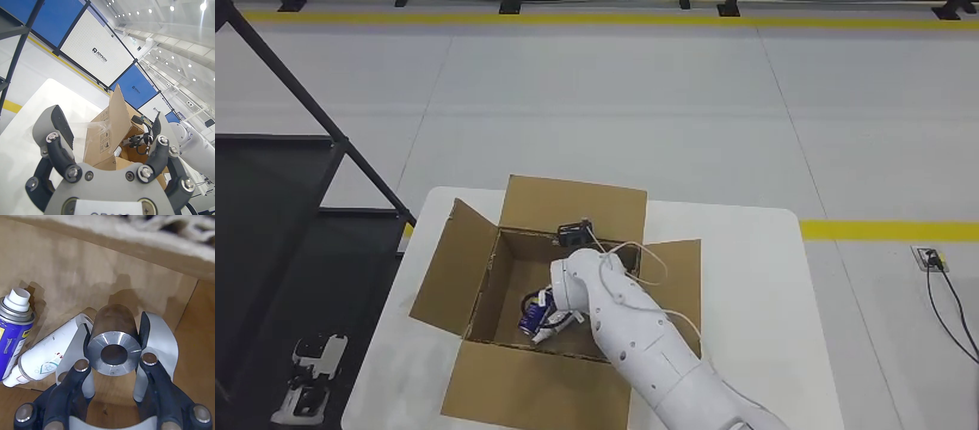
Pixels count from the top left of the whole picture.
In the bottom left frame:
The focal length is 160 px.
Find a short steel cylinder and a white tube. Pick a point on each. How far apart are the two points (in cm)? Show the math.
Short steel cylinder: pixel (115, 347), depth ≈ 10.3 cm
White tube: pixel (46, 354), depth ≈ 16.4 cm
Difference in the image plane ≈ 7.6 cm
Depth difference = 16.4 - 10.3 = 6.1 cm
Total distance = √(difference in the image plane² + depth difference²) = √(7.6² + 6.1²) = 9.7 cm
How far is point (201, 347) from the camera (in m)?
0.158
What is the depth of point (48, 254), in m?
0.160
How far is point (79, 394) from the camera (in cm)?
8.0
